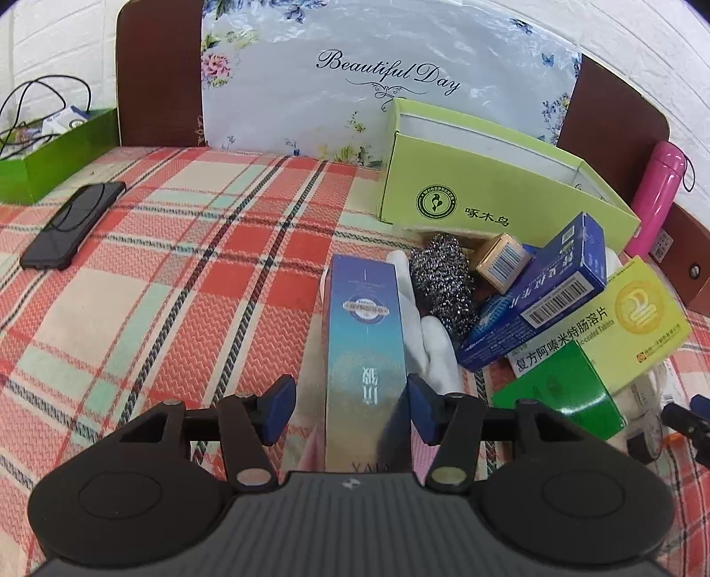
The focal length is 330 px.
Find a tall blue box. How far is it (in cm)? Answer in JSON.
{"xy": [368, 431], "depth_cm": 12.0}
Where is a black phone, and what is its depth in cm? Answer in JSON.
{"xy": [80, 215], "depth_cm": 24.4}
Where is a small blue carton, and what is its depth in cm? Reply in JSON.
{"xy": [566, 273], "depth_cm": 12.1}
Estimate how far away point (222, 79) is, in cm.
33.4
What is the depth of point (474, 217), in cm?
28.1
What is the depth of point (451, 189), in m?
0.264
